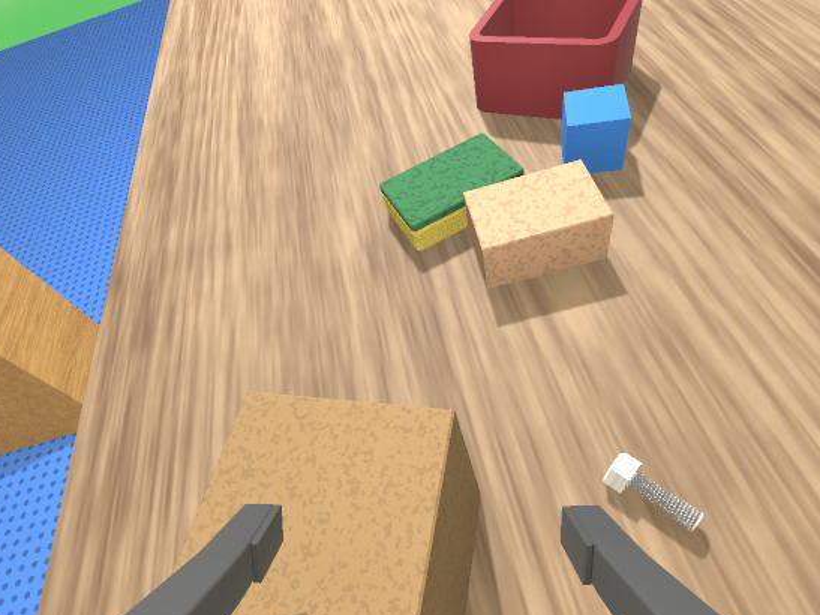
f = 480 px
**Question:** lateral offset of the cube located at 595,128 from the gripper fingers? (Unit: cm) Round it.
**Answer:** right by 11 centimeters

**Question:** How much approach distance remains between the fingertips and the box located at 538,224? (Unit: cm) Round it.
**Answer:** about 16 centimeters

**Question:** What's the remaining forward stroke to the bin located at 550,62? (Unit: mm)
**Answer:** about 257 millimeters

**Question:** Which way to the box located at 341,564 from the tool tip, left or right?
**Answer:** left

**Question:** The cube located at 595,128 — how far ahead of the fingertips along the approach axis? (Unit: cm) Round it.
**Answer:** about 21 centimeters

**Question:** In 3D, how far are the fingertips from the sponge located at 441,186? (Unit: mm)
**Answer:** about 255 millimeters

